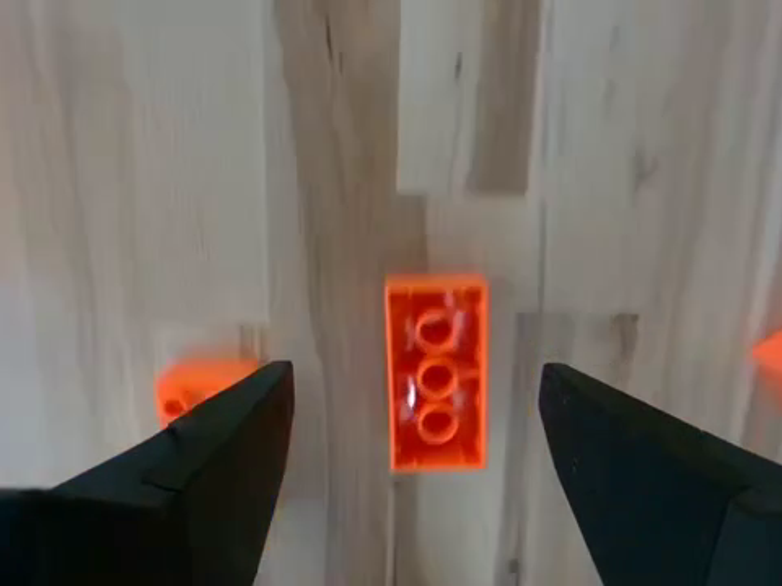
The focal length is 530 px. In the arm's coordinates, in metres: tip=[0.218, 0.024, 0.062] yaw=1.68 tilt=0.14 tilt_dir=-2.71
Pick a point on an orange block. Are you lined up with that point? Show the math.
Orange block: at (437, 324)
Where the gripper would land: (420, 322)
Gap right in the image ≈ 0.005 m
Gap up in the image ≈ -0.001 m
Image right, in the arm's axes = (cos(yaw), sin(yaw)) = (cos(1.68), sin(1.68)) = (-0.109, 0.994)
Image up, in the arm's axes = (-sin(yaw), cos(yaw)) = (-0.994, -0.109)
Move = gap right × image right + gap up × image up = 0.005 × (-0.109, 0.994) + (-0.001) × (-0.994, -0.109) = (0.000, 0.005) m
Goal = tip + move = (0.218, 0.024) + (0.000, 0.005) = (0.218, 0.029) m
Distance to move = √(0.000² + 0.005²) = 0.005 m
Lined up (within 0.02 m)? 0.005 < 0.02, so yes
